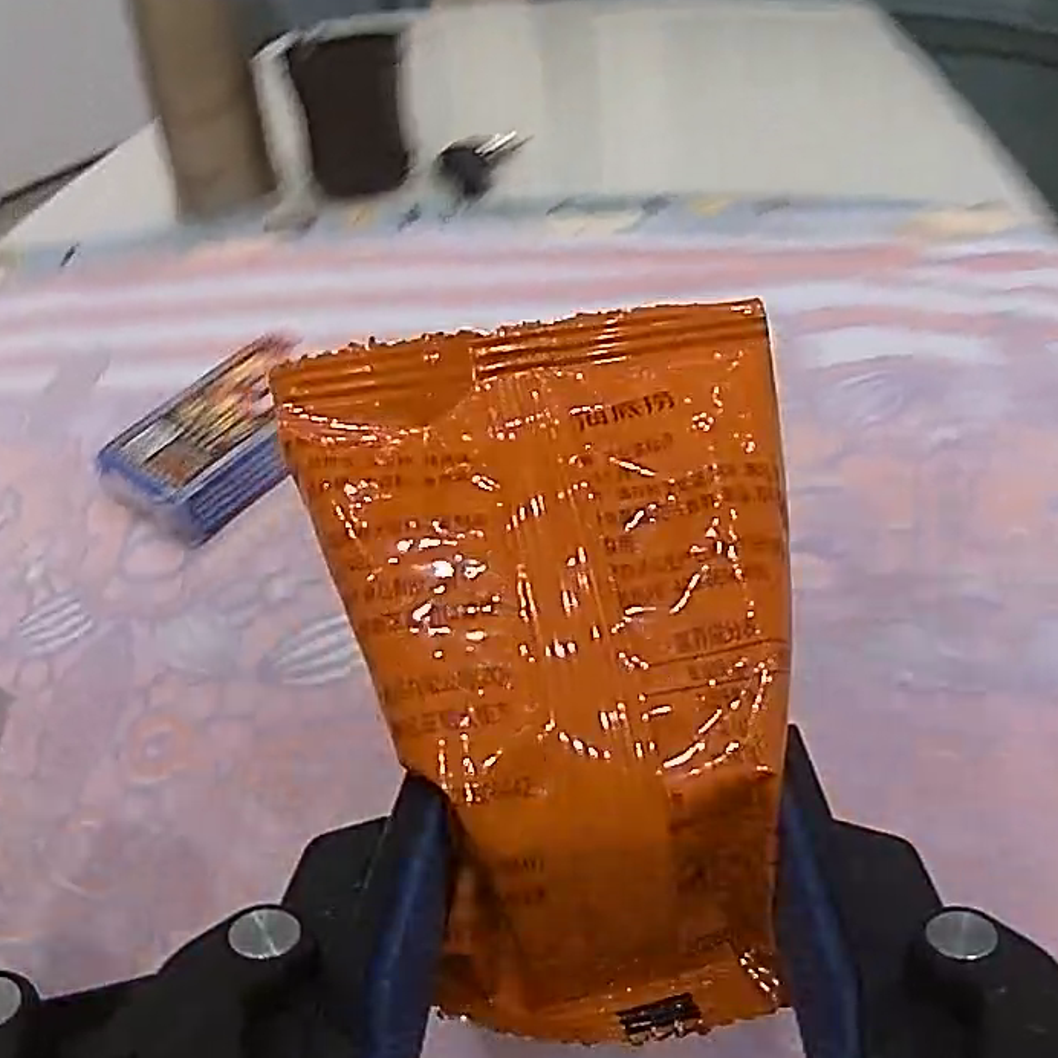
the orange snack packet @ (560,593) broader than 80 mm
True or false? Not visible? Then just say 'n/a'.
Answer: false
